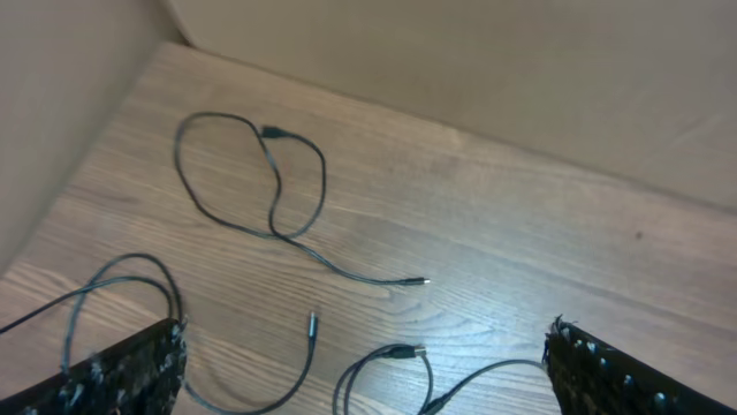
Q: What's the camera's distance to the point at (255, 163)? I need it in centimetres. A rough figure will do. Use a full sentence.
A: From where the picture was taken, the point at (255, 163) is about 52 cm away.
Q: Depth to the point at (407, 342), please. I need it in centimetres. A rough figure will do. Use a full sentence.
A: The distance from the camera to the point at (407, 342) is 45 cm.
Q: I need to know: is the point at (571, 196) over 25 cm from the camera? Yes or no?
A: Yes.
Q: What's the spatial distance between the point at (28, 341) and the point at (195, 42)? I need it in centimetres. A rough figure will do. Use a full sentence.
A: The Euclidean distance from the point at (28, 341) to the point at (195, 42) measures 46 cm.
